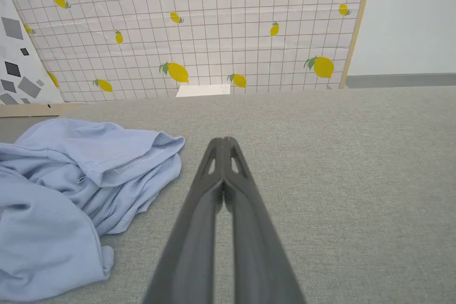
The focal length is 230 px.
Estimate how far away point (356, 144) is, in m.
0.29
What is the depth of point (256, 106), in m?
0.39
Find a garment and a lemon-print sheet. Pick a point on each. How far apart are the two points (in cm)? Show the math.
Garment: pixel (62, 186), depth ≈ 19.6 cm
Lemon-print sheet: pixel (140, 32), depth ≈ 82.9 cm
Gap across the image ≈ 42.6 cm
Depth gap = 82.9 − 19.6 = 63.3 cm
Distance = √(gap across the image² + depth gap²) = √(42.6² + 63.3²) = 76.3 cm
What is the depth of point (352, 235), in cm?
20.0
